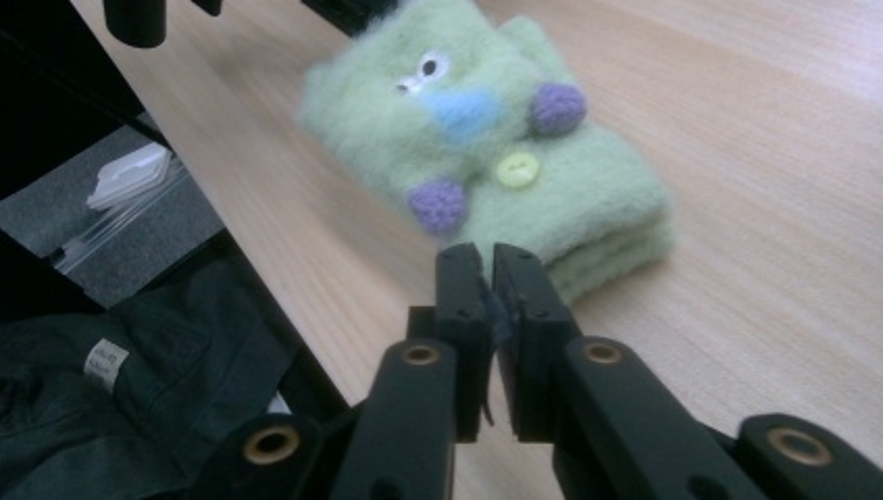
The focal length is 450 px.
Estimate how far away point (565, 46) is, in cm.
19.3
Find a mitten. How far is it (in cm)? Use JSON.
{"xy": [490, 157], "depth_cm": 12.8}
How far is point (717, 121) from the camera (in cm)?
15.7
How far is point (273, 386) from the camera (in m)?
0.257
